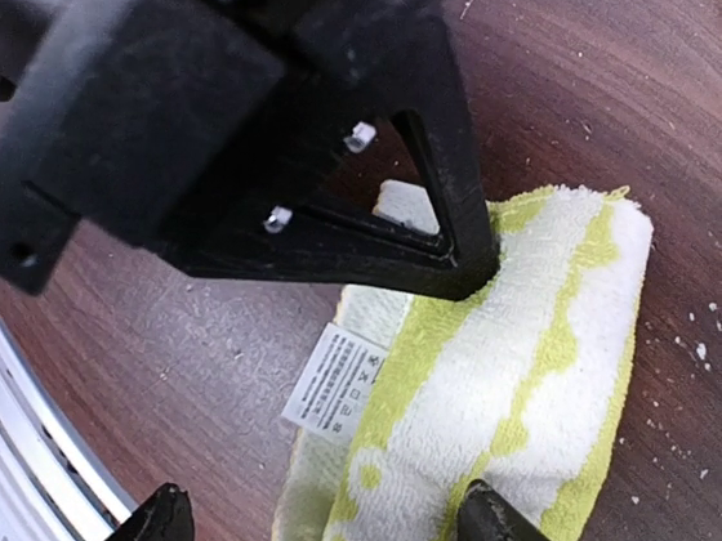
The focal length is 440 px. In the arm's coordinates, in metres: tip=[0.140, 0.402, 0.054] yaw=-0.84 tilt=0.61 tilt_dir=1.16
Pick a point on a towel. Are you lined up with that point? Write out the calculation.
Towel: pixel (499, 389)
Spot straight below the gripper: (333, 495)
Offset right in the picture ≈ 0.040 m
Offset up in the picture ≈ 0.028 m
Picture right, in the arm's axes = (cos(yaw), sin(yaw)) = (cos(-0.84), sin(-0.84)) = (0.667, -0.745)
Picture up, in the arm's axes = (-sin(yaw), cos(yaw)) = (0.745, 0.667)
Move = offset right · picture right + offset up · picture up = 0.040 · (0.667, -0.745) + 0.028 · (0.745, 0.667) = (0.048, -0.011) m
Goal = tip + move = (0.140, 0.402) + (0.048, -0.011) = (0.188, 0.391) m
Length of the move = √(0.048² + (-0.011)²) = 0.049 m
Lined up (within 0.02 m)? 0.049 ≥ 0.02, so no
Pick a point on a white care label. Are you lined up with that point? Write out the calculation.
White care label: pixel (328, 399)
Spot straight below the gripper: (333, 495)
Offset right in the picture ≈ -0.005 m
Offset up in the picture ≈ 0.023 m
Picture right, in the arm's axes = (cos(yaw), sin(yaw)) = (cos(-0.84), sin(-0.84)) = (0.667, -0.745)
Picture up, in the arm's axes = (-sin(yaw), cos(yaw)) = (0.745, 0.667)
Move = offset right · picture right + offset up · picture up = -0.005 · (0.667, -0.745) + 0.023 · (0.745, 0.667) = (0.014, 0.019) m
Goal = tip + move = (0.140, 0.402) + (0.014, 0.019) = (0.154, 0.421) m
Length of the move = √(0.014² + 0.019²) = 0.024 m
Lined up (within 0.02 m)? 0.024 ≥ 0.02, so no
